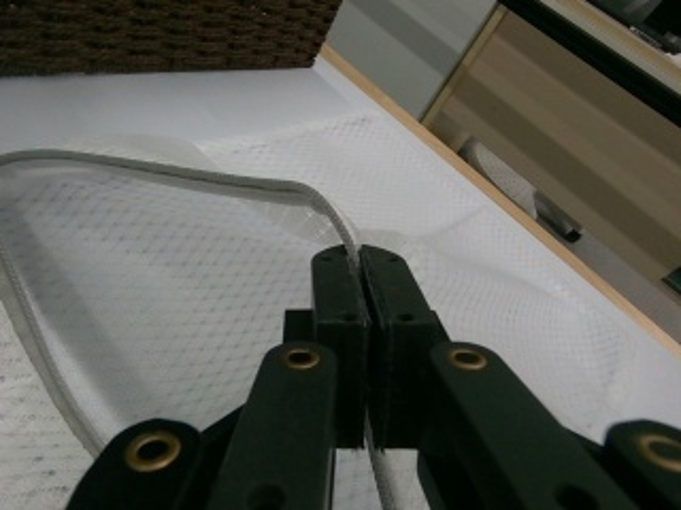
[request] Tell me the distance from the viewpoint to the spot at pixel column 403, row 438. Report lengths in centimeters.
[reply] Around 8.0 cm
[request] Quick one: the spot at pixel column 262, row 389 or the spot at pixel column 337, row 173, which is farther out from the camera?
[reply] The spot at pixel column 337, row 173
[request] Which one is less deep in the scene, the spot at pixel column 273, row 115 or the spot at pixel column 45, row 83?
[reply] The spot at pixel column 45, row 83
[request] How far does the spot at pixel column 262, row 92 lie from the point of view of this shot in centimeters?
[reply] Around 34.5 cm
[request] What's the 3D distance the spot at pixel column 262, row 389 to the spot at pixel column 337, row 173 in centimeters?
[reply] Around 26.3 cm
